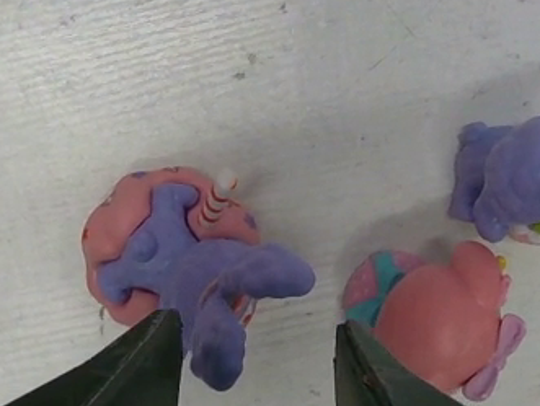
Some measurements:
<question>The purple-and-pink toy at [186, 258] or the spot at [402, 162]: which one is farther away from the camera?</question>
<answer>spot at [402, 162]</answer>
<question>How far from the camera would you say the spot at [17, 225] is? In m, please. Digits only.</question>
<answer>0.225</answer>
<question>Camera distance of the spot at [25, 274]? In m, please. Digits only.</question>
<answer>0.227</answer>
